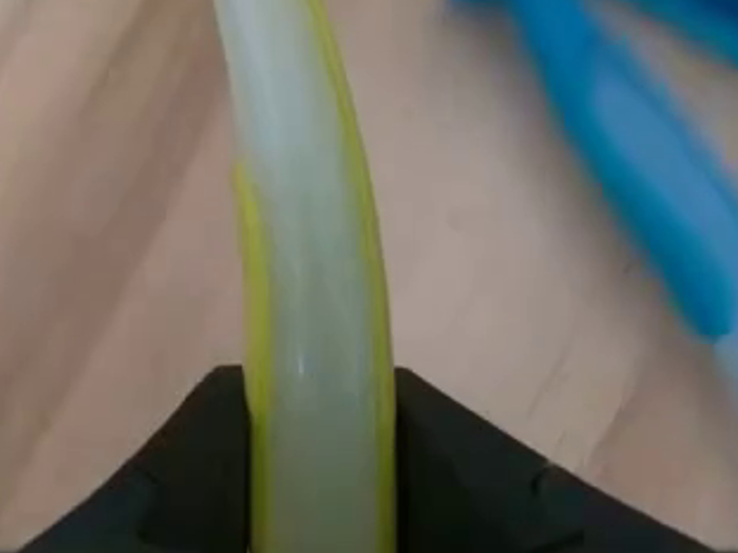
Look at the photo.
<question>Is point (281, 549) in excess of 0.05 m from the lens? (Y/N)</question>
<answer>Y</answer>
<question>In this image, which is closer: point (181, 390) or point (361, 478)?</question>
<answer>point (361, 478)</answer>
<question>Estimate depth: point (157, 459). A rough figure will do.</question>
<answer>0.07 m</answer>
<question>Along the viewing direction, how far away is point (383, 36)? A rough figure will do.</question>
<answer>0.18 m</answer>
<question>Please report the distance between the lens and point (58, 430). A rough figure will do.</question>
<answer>0.15 m</answer>
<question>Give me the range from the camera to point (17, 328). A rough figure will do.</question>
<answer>0.15 m</answer>
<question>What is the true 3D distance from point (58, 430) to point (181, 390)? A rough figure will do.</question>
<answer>0.03 m</answer>
